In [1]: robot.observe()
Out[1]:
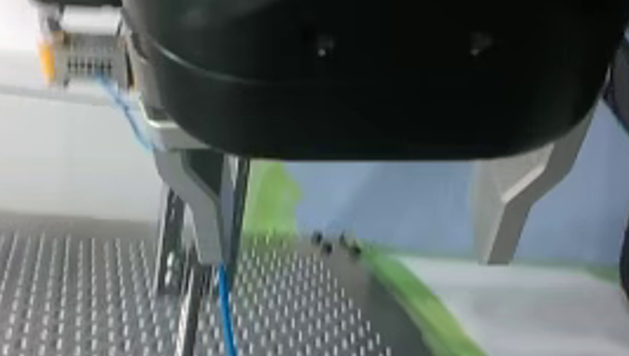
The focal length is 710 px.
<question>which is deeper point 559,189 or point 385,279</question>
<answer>point 559,189</answer>
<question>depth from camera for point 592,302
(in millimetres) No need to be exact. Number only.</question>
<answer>715</answer>
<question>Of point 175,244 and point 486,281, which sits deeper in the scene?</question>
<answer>point 486,281</answer>
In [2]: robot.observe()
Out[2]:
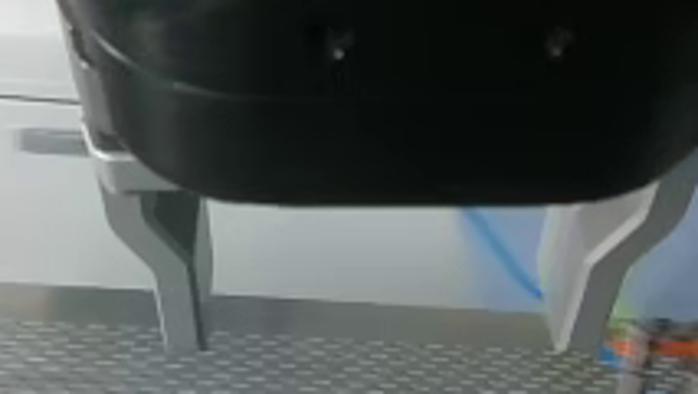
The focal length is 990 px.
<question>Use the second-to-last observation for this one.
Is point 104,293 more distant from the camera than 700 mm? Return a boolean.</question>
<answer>False</answer>
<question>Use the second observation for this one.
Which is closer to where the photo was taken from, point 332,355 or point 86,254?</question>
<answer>point 332,355</answer>
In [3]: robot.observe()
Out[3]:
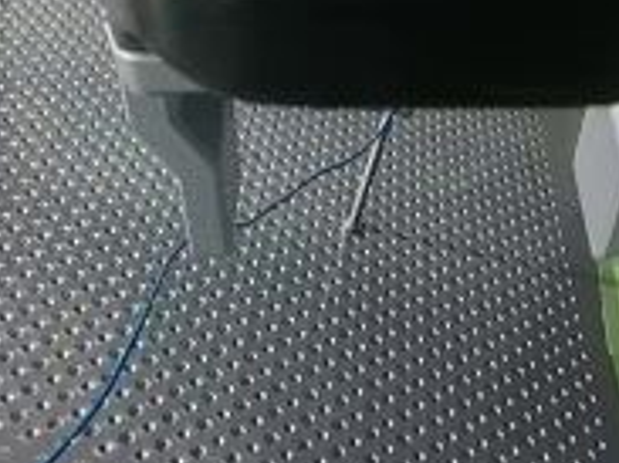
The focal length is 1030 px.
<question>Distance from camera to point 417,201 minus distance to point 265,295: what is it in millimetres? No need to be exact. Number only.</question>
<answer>126</answer>
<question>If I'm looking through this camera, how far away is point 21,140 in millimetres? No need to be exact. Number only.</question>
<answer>765</answer>
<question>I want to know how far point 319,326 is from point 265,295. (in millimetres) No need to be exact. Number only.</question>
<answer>43</answer>
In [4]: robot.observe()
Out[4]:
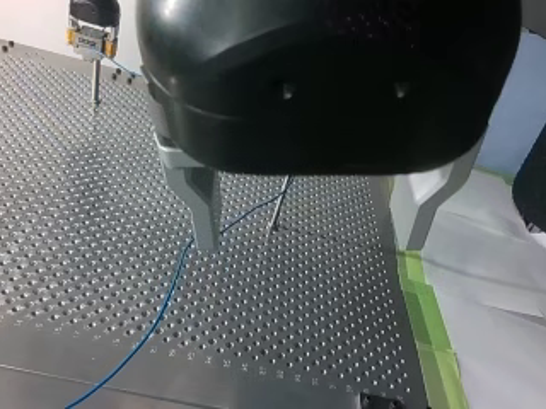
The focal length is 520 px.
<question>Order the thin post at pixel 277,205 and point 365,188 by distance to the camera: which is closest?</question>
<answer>thin post at pixel 277,205</answer>
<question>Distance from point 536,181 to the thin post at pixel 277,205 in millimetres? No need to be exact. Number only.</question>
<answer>577</answer>
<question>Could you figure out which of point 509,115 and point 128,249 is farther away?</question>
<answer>point 509,115</answer>
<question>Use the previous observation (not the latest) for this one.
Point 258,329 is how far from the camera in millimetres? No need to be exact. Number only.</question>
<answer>666</answer>
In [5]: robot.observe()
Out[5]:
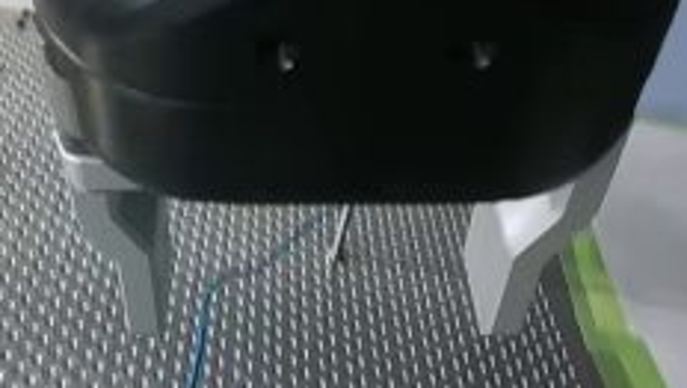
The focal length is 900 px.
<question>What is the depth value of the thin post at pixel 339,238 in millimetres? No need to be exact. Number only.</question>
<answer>728</answer>
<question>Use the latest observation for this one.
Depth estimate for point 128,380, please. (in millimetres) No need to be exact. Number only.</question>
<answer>568</answer>
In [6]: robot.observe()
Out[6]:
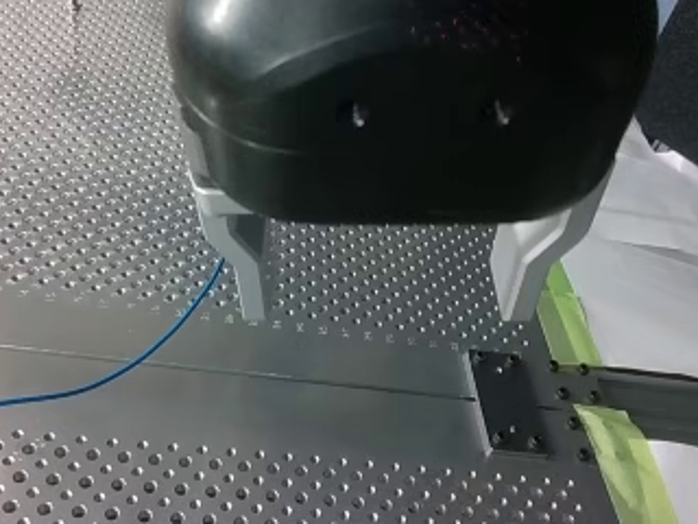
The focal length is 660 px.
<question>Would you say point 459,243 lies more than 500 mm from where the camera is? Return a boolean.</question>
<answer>True</answer>
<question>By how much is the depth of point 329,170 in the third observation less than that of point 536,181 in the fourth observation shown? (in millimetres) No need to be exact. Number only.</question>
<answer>197</answer>
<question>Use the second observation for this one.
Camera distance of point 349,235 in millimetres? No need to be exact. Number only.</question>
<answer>1131</answer>
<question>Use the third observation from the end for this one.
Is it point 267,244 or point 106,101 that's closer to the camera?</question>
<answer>point 267,244</answer>
